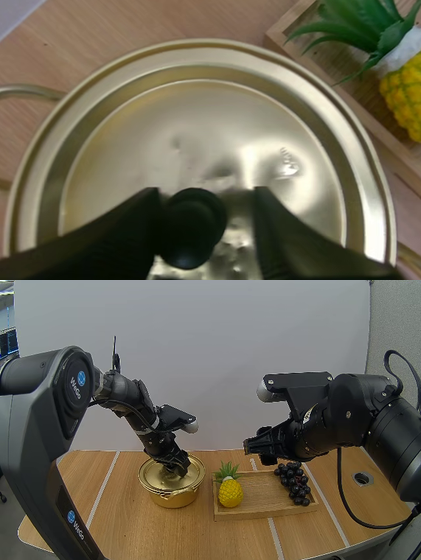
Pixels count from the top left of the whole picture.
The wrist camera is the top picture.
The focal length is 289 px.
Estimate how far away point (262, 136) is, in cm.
13.5
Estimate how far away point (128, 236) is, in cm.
8.5
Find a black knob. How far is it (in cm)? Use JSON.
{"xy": [190, 227], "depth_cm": 10.1}
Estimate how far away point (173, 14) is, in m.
0.219
